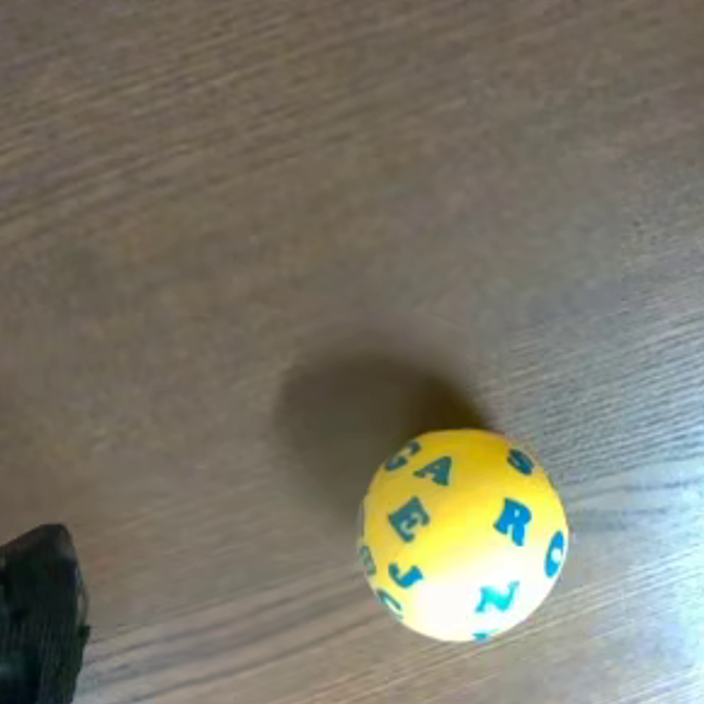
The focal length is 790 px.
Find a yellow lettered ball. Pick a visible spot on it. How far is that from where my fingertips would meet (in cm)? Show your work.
Where the fingertips would meet: pixel (457, 570), depth ≈ 9.5 cm
Yellow lettered ball: pixel (462, 525), depth ≈ 22.8 cm
Ahead = object depth - fingertip depth = 22.8 - 9.5 = 13.3 cm
Right of the fingertips ≈ 0.1 cm
Down from the fingertips ≈ 3.6 cm
Straight-line distance = √(ahead² + right² + down²) = √(13.3² + 0.1² + 3.6²) = 13.8 cm
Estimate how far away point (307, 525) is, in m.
0.285
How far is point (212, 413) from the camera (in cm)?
27.6
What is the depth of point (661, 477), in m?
0.297
